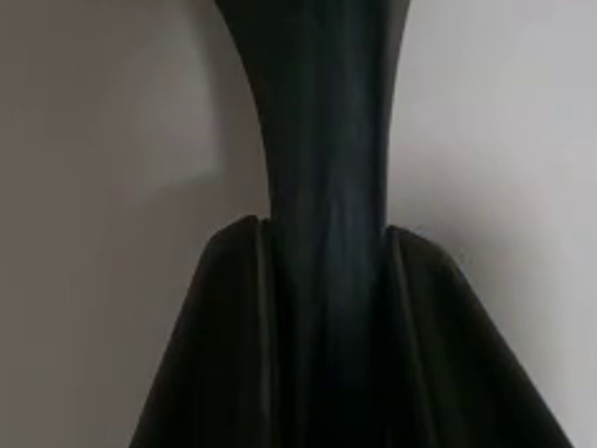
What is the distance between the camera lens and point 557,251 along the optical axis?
0.155 m

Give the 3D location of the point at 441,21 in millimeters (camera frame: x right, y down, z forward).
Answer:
(26, -38, 158)

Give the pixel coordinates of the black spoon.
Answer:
(307, 49)

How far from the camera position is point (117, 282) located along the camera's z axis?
14.9 centimetres

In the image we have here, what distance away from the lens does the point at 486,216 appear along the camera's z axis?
0.155m

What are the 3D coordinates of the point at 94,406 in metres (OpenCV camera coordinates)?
(-0.037, 0.033, 0.145)

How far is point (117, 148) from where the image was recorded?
15.2cm

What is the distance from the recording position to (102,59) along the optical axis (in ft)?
0.503

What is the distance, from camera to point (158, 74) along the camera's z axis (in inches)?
6.02

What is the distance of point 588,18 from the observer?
16.2 cm

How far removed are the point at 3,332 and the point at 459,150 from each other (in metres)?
0.090

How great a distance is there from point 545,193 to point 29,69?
9.9cm

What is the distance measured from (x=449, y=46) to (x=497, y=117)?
0.016 metres

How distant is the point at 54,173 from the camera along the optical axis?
0.497ft
